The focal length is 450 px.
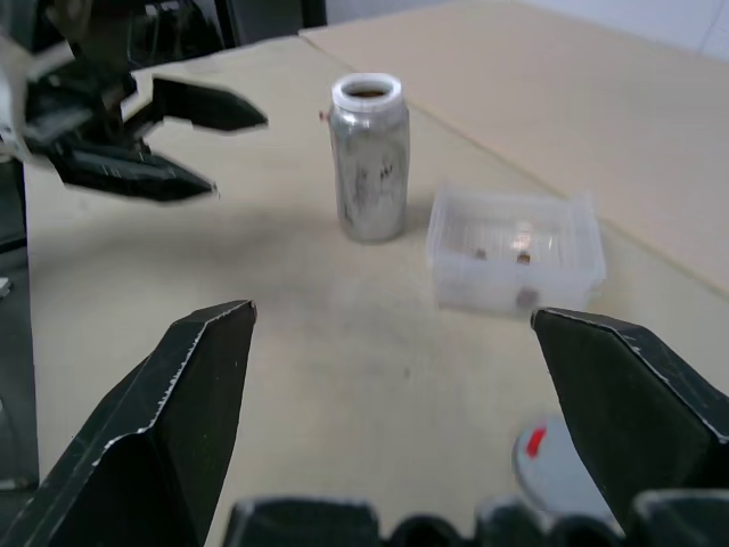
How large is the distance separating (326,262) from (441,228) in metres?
0.085

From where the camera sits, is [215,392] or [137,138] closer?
[215,392]

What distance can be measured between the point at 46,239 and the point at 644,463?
0.422 metres

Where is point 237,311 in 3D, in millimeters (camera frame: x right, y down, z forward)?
(-24, 8, 92)

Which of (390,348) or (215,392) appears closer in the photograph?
(215,392)

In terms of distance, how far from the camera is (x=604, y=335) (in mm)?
78

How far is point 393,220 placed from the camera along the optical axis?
0.332 metres

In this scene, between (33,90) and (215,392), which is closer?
(215,392)

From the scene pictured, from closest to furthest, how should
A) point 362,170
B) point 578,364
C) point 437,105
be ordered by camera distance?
point 578,364, point 362,170, point 437,105

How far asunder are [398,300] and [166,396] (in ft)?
0.786

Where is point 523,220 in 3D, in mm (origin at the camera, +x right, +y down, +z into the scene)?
(127, -39, 341)

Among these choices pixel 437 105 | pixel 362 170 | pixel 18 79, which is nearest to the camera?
pixel 18 79

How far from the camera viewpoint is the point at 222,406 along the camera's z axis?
0.262 ft

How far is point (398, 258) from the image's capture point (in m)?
0.324

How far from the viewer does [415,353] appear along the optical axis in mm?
264

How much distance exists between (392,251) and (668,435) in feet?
0.884

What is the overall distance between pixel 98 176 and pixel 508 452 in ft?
0.867

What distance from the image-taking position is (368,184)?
0.306 m

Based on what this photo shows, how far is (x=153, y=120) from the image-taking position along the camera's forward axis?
0.299m

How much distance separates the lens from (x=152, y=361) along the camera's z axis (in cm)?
6.8

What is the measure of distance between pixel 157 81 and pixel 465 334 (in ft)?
0.826

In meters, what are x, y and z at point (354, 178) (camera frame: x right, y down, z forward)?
(-0.001, -0.063, 0.305)

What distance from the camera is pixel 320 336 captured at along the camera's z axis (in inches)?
10.92
